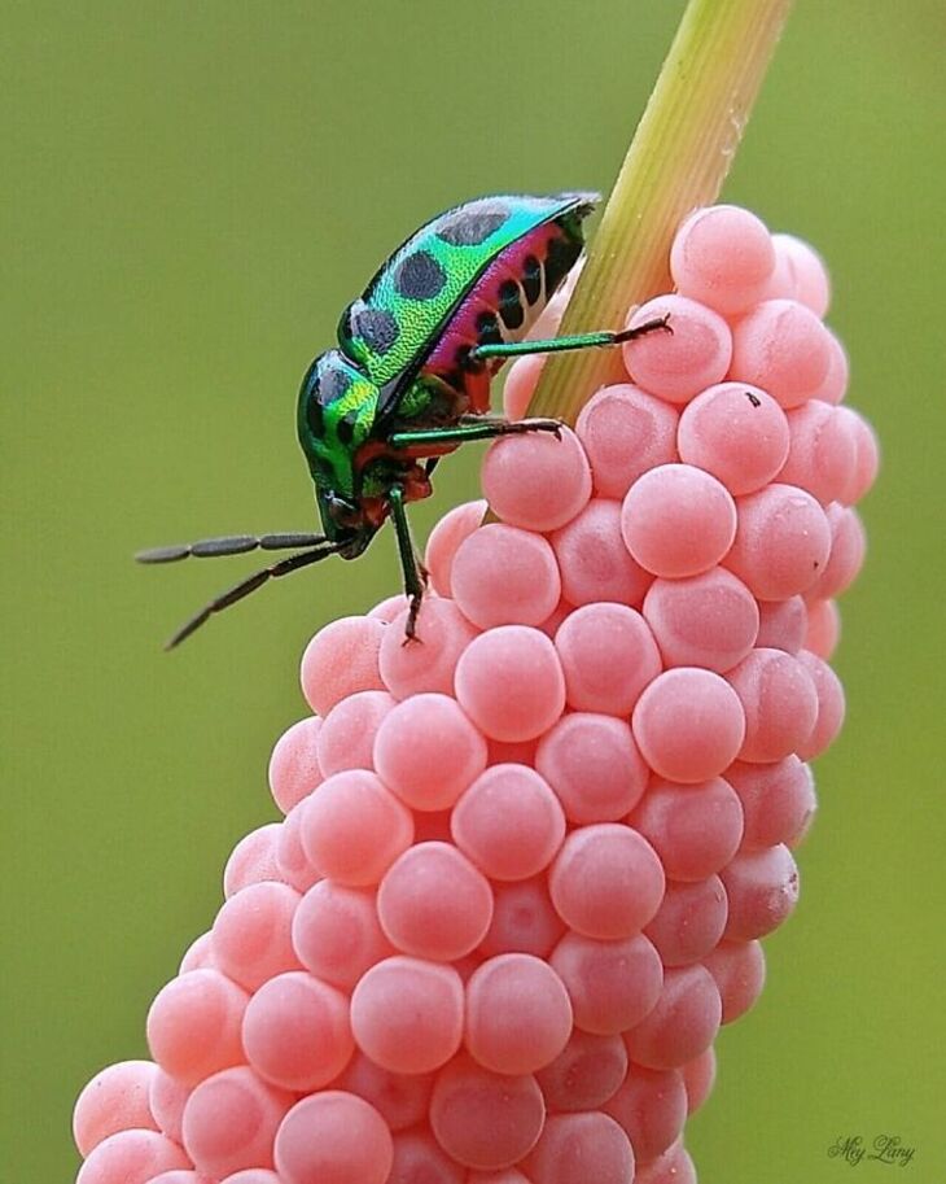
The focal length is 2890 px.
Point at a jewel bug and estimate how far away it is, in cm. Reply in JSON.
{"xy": [419, 376], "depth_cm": 8.1}
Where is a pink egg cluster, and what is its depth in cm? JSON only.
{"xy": [541, 790], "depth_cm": 7.2}
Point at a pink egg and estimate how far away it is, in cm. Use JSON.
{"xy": [408, 1014], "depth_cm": 7.2}
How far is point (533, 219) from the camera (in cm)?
8.0
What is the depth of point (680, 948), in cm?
7.4
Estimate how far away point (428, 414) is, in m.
0.081
